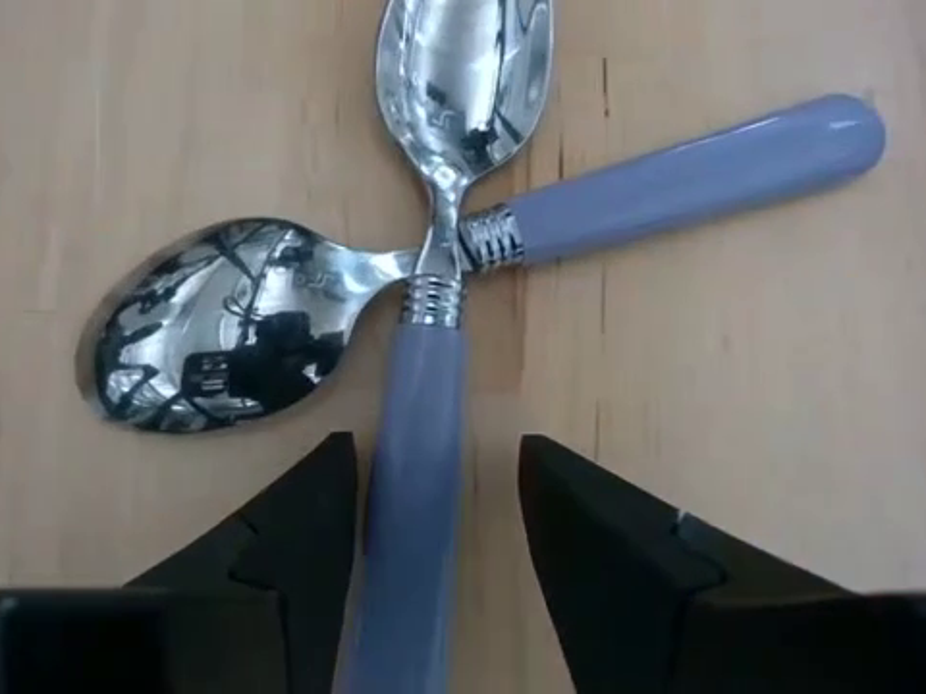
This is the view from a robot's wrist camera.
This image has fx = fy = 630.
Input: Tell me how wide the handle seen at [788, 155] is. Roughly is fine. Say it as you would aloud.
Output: Fifteen millimetres.
